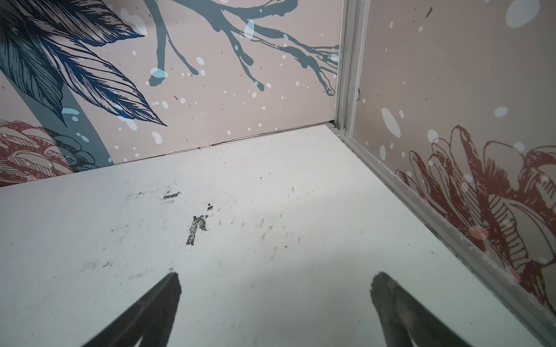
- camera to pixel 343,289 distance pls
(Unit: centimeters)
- 19.2 cm
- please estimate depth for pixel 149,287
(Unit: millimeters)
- 211 mm
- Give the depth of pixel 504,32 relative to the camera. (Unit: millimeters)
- 189 mm
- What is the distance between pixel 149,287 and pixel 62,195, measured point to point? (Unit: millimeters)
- 300 mm
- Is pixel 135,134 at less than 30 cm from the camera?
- no
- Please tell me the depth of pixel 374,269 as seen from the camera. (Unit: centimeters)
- 20.3 cm
